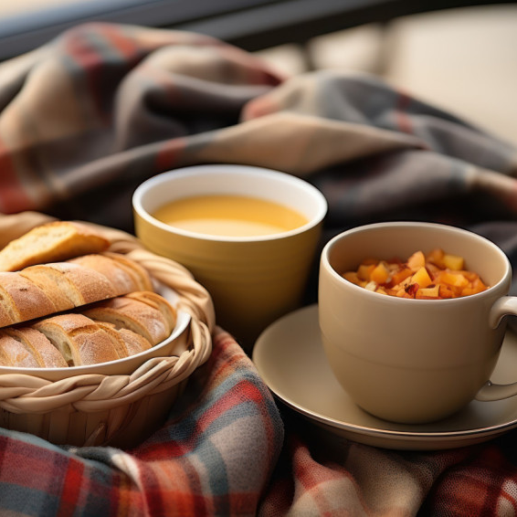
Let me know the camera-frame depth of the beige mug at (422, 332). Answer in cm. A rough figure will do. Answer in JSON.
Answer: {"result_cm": 57}
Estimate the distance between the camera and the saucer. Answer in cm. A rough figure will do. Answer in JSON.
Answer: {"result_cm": 61}
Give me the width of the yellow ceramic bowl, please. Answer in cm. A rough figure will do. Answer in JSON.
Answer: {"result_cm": 11}
